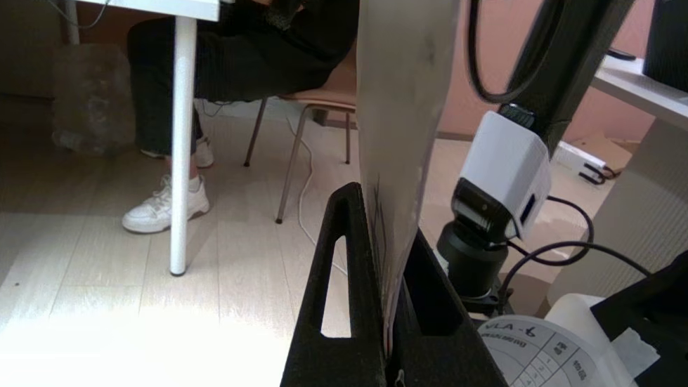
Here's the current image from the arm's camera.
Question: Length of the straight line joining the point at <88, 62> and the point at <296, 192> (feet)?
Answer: approximately 2.8 ft

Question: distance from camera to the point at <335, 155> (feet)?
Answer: approximately 7.0 ft

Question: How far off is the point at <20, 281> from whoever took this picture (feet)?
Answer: approximately 3.6 ft

